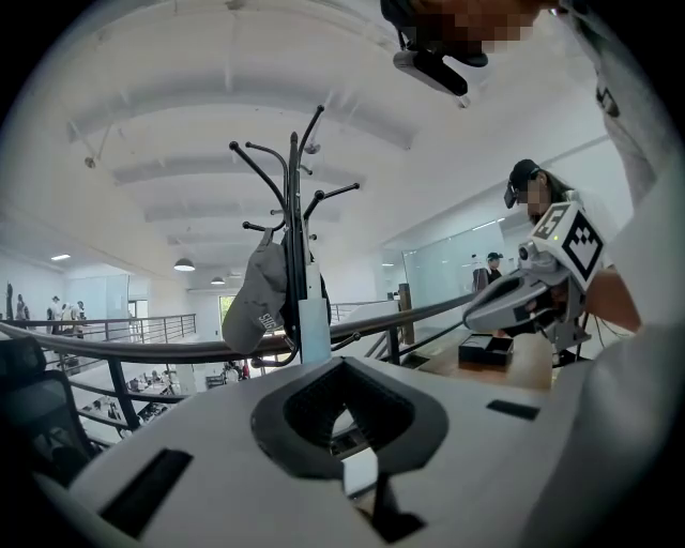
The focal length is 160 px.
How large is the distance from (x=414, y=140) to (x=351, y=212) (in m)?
2.351

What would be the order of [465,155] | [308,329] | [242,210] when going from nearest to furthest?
1. [308,329]
2. [465,155]
3. [242,210]

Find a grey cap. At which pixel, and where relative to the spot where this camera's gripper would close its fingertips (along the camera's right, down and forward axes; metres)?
[261,298], offset (-0.170, -0.007, 0.201)

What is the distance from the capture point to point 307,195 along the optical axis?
12.357 ft

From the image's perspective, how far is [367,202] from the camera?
142.70 inches

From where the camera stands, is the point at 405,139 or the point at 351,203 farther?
the point at 351,203

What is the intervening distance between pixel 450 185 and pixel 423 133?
46.89 inches

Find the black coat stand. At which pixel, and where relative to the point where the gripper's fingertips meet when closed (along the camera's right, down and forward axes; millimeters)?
(293, 203), offset (-133, -244, 290)

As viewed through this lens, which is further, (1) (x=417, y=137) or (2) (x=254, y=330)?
(1) (x=417, y=137)

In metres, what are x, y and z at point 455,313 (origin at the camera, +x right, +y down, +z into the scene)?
(2.687, 0.880, 3.301)

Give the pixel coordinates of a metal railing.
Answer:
[161,350]

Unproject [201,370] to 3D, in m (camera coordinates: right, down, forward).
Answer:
(-5.551, 3.807, 4.713)

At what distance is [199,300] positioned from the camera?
4.852 m

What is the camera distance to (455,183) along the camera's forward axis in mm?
1774

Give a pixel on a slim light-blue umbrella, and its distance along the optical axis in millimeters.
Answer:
[314, 330], 312 millimeters

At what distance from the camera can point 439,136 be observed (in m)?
1.825

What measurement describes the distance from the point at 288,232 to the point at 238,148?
0.773 feet

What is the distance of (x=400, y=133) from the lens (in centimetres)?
216.2

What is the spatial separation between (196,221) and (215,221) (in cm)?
54.3

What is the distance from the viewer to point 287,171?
1.407 ft

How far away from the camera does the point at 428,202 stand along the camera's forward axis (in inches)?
86.62
